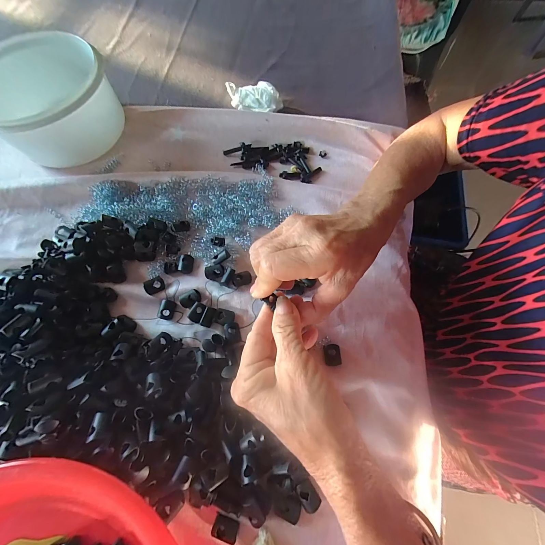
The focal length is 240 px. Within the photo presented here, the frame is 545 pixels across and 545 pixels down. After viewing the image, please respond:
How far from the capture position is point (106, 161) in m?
0.321

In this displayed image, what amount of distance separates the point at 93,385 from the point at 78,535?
103 mm

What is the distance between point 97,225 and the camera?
0.852 feet

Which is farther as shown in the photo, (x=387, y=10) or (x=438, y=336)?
(x=387, y=10)

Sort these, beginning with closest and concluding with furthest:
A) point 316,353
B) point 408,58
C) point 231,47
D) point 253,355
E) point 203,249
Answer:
point 253,355 < point 316,353 < point 203,249 < point 231,47 < point 408,58

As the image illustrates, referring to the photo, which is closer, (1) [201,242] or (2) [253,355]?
(2) [253,355]

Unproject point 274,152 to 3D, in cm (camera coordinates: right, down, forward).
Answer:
(0.2, -16.4, 32.9)

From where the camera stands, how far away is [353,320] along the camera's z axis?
24.5 centimetres

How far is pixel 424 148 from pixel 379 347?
8.29 inches

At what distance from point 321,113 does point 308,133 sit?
0.034 metres

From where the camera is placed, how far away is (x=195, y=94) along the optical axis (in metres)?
0.372

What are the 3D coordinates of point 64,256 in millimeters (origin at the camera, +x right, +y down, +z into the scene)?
(-217, -17, 251)

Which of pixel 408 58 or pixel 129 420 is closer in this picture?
pixel 129 420

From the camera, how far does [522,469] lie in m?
0.195

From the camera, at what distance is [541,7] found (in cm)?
107.3

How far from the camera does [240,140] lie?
12.91 inches

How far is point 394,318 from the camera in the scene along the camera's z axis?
248 millimetres

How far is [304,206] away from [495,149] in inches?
7.21

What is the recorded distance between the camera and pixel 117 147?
12.86 inches

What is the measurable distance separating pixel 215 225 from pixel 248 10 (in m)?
0.595

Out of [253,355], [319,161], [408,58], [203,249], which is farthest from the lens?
[408,58]

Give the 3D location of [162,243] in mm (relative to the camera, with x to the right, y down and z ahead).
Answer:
(-127, -33, 276)

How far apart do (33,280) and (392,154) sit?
0.381 metres
